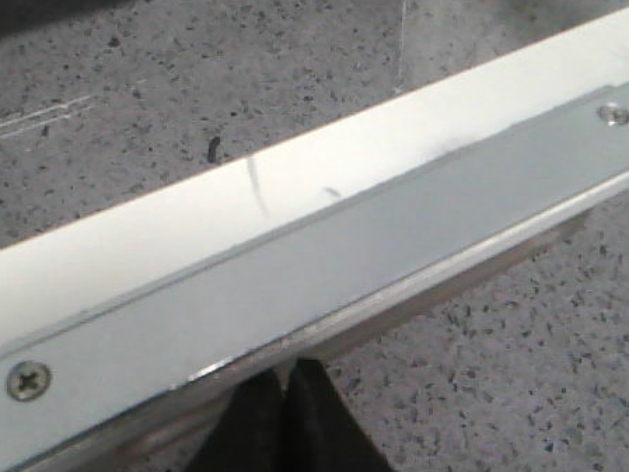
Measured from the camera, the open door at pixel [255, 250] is 4.0 inches away.
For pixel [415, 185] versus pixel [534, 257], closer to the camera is pixel [415, 185].
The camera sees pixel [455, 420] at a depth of 7.1 inches.
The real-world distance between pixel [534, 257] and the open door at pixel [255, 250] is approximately 5.0 inches.
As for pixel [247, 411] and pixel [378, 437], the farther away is pixel [378, 437].
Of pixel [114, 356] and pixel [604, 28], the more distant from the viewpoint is pixel [604, 28].
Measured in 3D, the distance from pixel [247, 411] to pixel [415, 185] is 1.8 inches.
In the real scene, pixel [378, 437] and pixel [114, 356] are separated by 4.0 inches, point to point.
